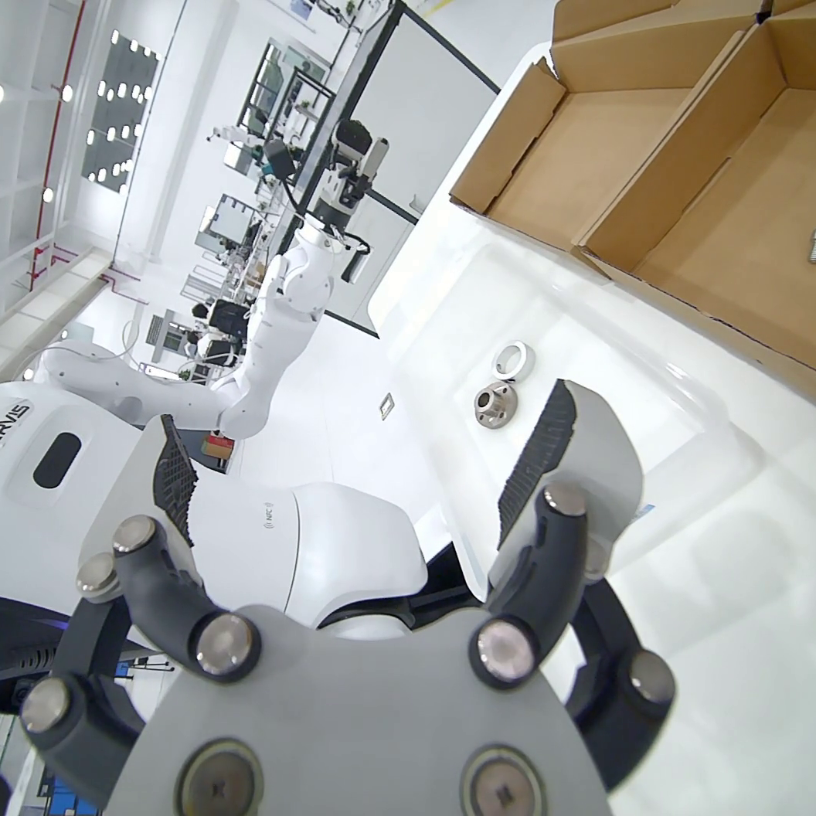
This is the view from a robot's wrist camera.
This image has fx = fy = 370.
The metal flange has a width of 6 cm.
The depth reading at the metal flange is 41 cm.
